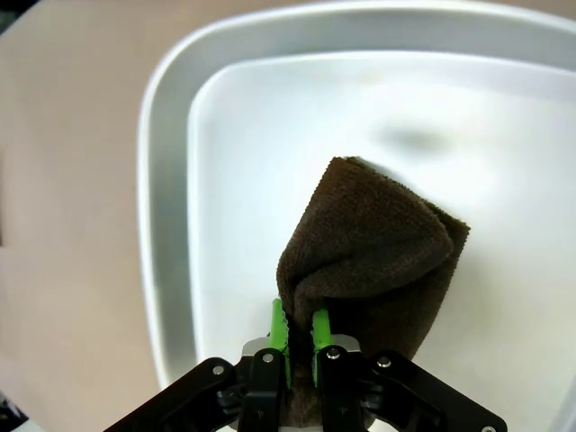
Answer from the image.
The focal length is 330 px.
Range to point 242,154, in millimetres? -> 167
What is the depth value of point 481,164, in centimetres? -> 13.2
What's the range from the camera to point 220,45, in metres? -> 0.145
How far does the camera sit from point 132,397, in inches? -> 9.2
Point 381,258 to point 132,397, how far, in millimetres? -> 243
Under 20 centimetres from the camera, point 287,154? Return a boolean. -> true
